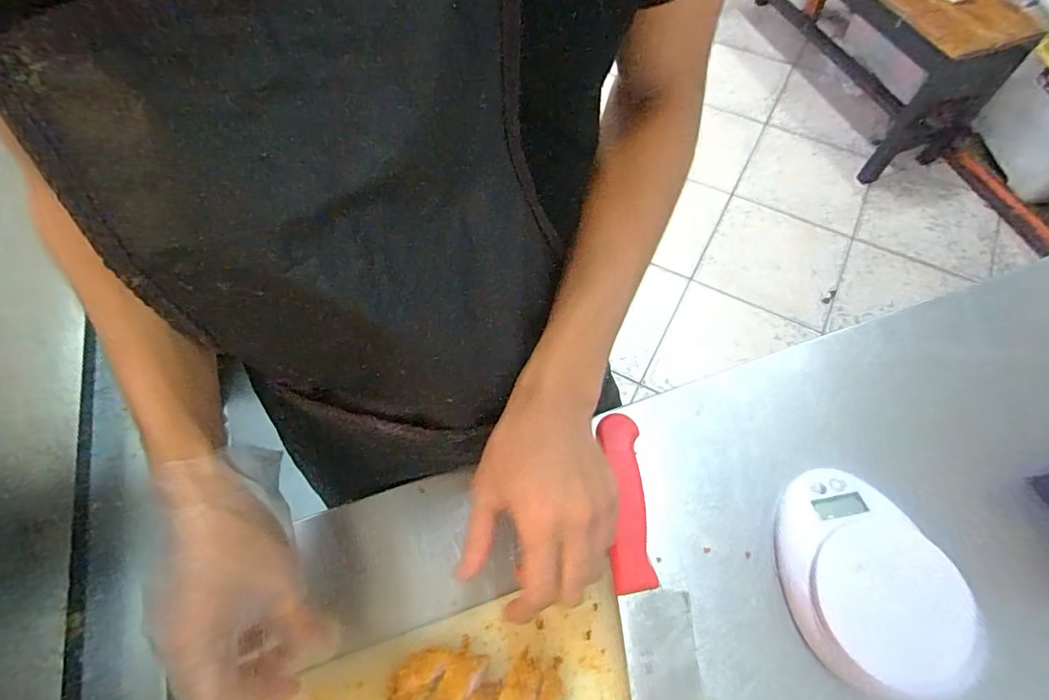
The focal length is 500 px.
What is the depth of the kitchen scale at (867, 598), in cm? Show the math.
Edges: (780, 496), (969, 687)
Actual span ~ 19.6 cm
Span in pixels = sqrt((969 - 780)**2 + (687 - 496)**2) = 269 px
Distance from the camera = focal length * actual span / span in pixels = 500 * 19.6 / 269 = 36.4 cm
